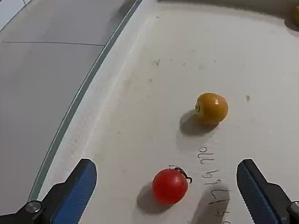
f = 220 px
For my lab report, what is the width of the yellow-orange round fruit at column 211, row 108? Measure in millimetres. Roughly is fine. 22 mm
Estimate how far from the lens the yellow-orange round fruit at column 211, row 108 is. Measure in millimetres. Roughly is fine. 138 mm
